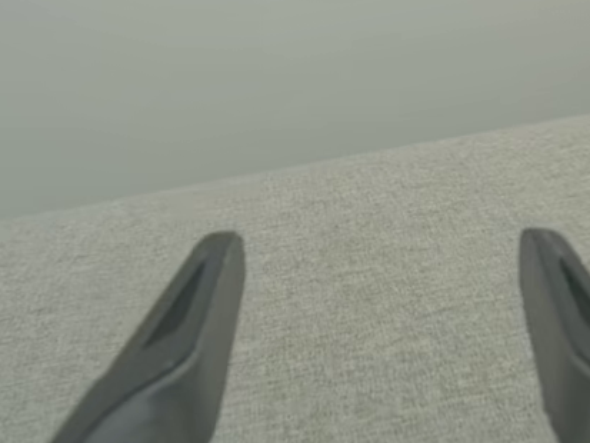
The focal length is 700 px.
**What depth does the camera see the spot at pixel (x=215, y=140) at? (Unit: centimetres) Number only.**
55.3

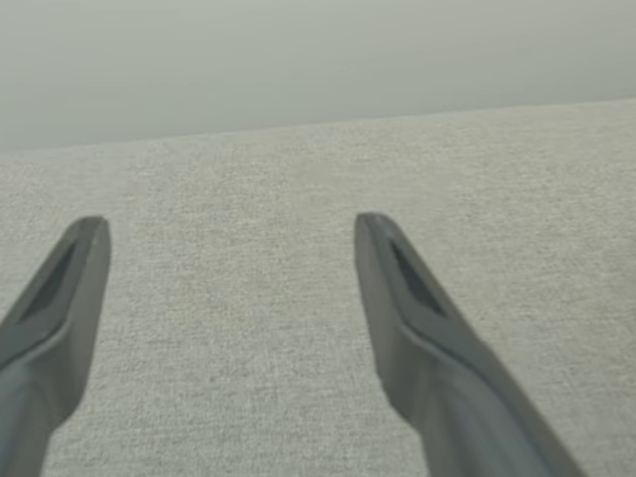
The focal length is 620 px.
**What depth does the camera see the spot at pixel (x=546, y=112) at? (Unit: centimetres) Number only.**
43.6

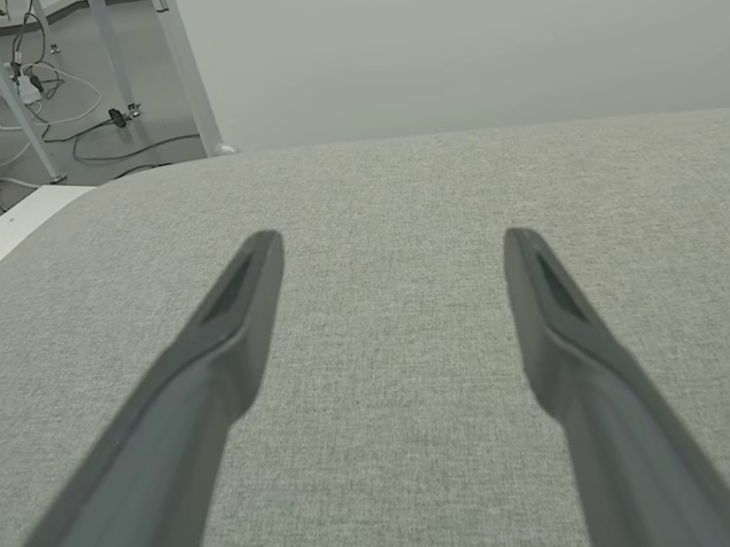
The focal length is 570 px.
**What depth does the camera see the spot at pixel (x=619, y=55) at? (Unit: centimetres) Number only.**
56.7

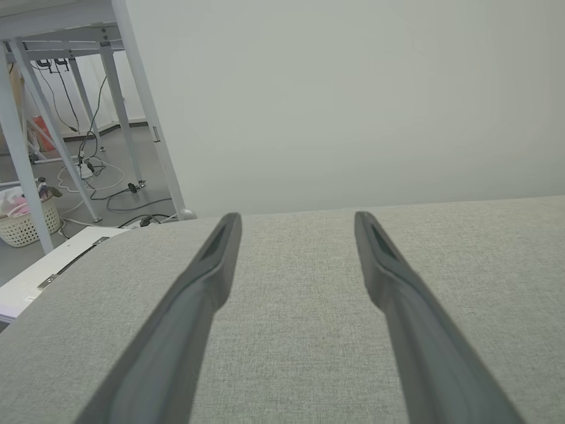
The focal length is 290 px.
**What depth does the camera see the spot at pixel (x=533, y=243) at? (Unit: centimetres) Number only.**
30.7

